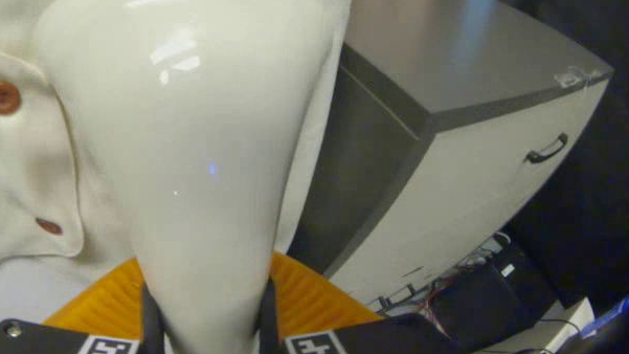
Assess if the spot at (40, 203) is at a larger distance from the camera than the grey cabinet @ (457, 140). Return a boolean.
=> false
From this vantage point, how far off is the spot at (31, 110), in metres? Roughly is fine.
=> 0.10
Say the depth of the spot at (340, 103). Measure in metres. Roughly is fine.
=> 0.19
